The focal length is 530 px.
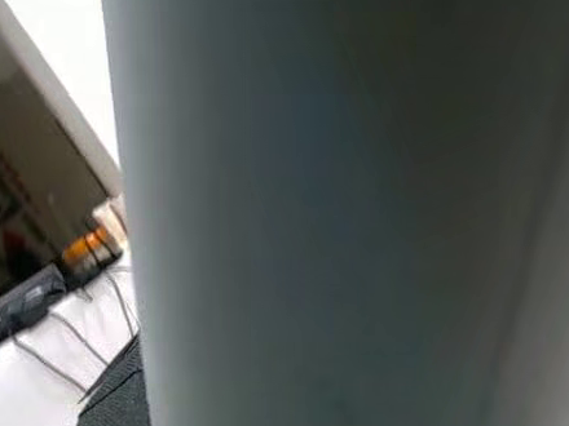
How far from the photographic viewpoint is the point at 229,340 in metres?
0.053

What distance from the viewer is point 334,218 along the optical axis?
4.6cm

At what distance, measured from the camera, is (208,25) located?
46 millimetres

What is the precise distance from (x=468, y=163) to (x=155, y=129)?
0.096ft

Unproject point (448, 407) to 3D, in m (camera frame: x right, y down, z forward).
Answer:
(0.016, 0.019, 0.052)

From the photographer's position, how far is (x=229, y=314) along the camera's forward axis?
0.052 m

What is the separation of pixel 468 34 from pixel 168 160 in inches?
1.13

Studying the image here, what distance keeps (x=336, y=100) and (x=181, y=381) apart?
0.117ft

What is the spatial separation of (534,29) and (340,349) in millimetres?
32

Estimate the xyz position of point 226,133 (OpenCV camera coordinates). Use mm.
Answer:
(-5, -7, 47)

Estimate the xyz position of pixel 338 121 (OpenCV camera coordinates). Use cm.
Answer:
(0.4, -0.7, 4.4)

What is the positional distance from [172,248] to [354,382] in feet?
0.074

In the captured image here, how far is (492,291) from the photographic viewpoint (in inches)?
1.90

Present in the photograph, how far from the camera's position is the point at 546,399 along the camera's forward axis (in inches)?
2.15

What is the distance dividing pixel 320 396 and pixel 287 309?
0.011 m

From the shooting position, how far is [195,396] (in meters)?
0.058

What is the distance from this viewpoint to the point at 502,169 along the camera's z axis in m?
0.045

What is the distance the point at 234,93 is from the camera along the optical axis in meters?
0.046
